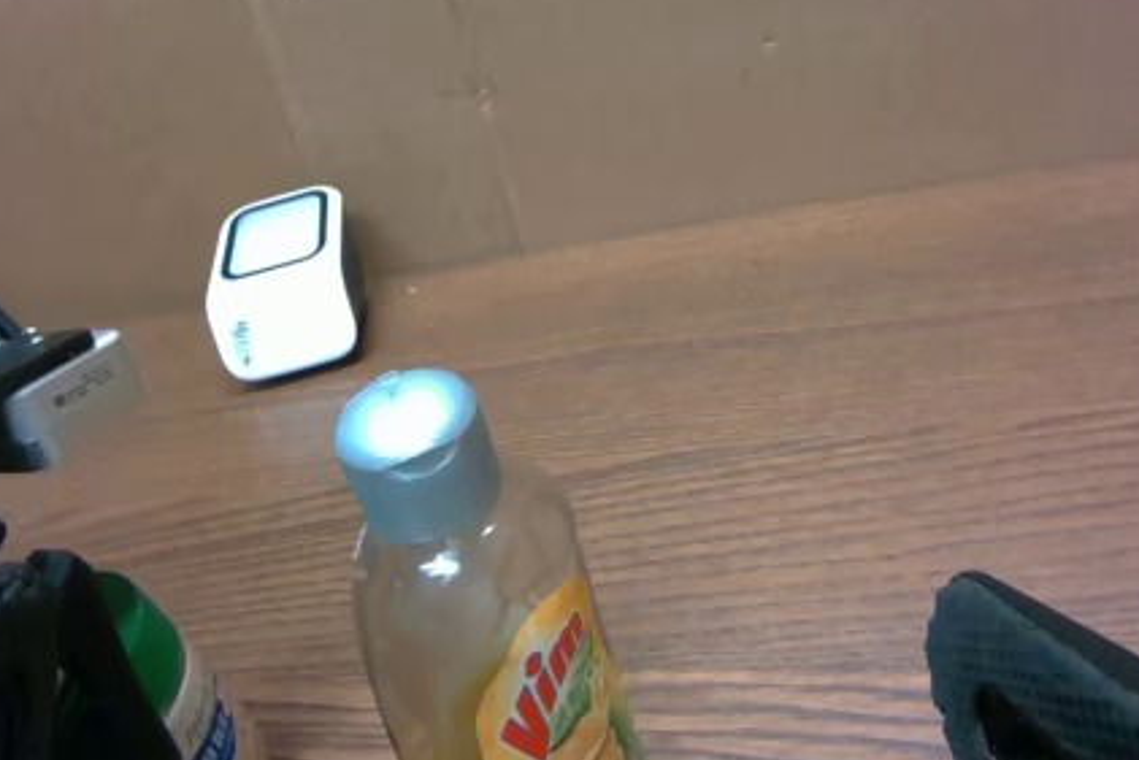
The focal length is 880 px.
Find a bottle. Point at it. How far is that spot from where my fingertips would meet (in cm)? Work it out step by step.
Where the fingertips would meet: pixel (510, 613), depth ≈ 9.5 cm
Bottle: pixel (480, 628), depth ≈ 18.6 cm
Forward = object depth - fingertip depth = 18.6 - 9.5 = 9.1 cm
Right of the fingertips ≈ -0.7 cm
Down from the fingertips ≈ 3.7 cm
Total distance = √(forward² + right² + down²) = √(9.1² + (-0.7)² + 3.7²) = 9.8 cm
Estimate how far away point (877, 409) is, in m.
0.393
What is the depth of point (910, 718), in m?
0.264
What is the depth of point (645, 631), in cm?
31.9
